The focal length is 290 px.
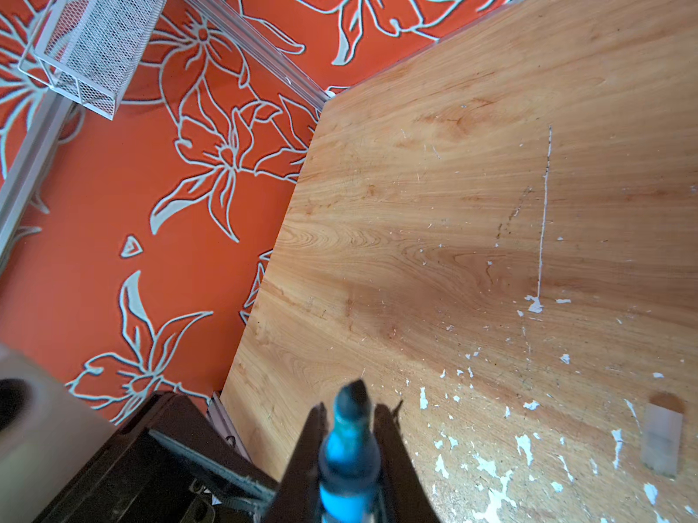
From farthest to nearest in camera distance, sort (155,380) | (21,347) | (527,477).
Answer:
(155,380) → (21,347) → (527,477)

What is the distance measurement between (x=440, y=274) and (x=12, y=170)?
0.652m

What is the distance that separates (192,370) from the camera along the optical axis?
667 mm

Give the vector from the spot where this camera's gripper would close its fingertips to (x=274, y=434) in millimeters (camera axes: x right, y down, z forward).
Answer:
(-118, 211, 382)

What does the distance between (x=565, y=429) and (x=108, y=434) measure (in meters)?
0.289

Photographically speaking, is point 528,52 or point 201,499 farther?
point 528,52

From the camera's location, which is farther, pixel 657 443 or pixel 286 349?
pixel 286 349

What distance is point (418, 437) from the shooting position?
11.93 inches

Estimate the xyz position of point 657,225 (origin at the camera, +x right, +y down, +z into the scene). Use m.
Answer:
(0.228, -0.025, 0.216)

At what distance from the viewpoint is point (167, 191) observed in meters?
0.597

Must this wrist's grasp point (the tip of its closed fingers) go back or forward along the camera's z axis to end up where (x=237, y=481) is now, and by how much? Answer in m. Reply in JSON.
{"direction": "forward", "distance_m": 0.031}

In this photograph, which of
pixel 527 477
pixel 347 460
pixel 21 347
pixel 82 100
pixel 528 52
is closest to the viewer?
pixel 347 460

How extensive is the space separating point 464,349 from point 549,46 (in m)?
0.329

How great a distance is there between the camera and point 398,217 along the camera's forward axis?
419 millimetres

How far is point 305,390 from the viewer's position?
454 mm

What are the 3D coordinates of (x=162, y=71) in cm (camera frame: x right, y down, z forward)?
(-36.7, -35.1, 56.7)

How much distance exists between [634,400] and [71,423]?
320 millimetres

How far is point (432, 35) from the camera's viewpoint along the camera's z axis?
1.632ft

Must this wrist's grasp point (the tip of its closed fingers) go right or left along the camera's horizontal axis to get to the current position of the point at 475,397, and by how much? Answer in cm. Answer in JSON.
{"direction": "right", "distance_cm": 11.8}

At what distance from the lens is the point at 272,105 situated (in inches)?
27.82

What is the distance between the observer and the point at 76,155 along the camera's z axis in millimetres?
507

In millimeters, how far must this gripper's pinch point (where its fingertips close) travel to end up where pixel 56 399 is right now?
119

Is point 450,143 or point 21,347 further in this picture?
point 21,347

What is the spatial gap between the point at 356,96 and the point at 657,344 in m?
0.607

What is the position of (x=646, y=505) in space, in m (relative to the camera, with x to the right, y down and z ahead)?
(0.183, 0.141, 0.185)

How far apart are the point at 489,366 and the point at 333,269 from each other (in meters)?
0.284

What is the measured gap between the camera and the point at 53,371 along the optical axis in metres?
0.525
